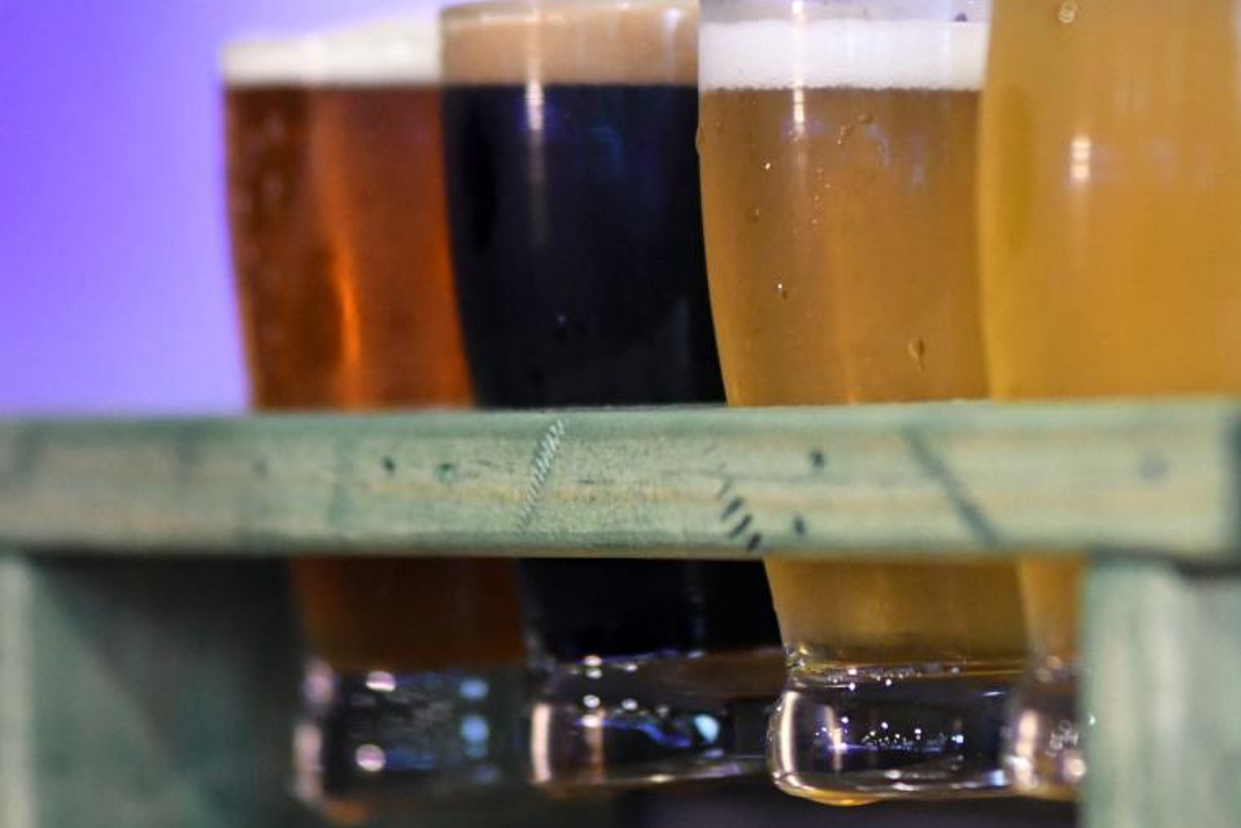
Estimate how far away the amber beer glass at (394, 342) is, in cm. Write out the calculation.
Edges: (323, 28), (419, 775)
Real span ≈ 10.5 cm
Span in the image = √((419 - 323)² + (775 - 28)²) = 753 px
Focal length ≈ 9220 px
Depth = focal length · real span / span in the image = 9220 · 10.5 / 753 = 128.6 cm
